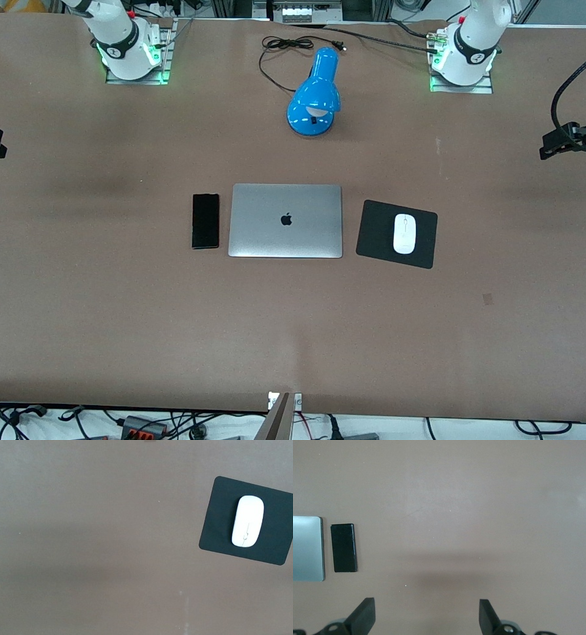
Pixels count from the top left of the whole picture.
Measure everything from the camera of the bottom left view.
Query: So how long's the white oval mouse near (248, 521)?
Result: 0.111 m or so.
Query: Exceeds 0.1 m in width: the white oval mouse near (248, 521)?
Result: No
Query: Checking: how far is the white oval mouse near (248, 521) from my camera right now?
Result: Its depth is about 0.544 m.
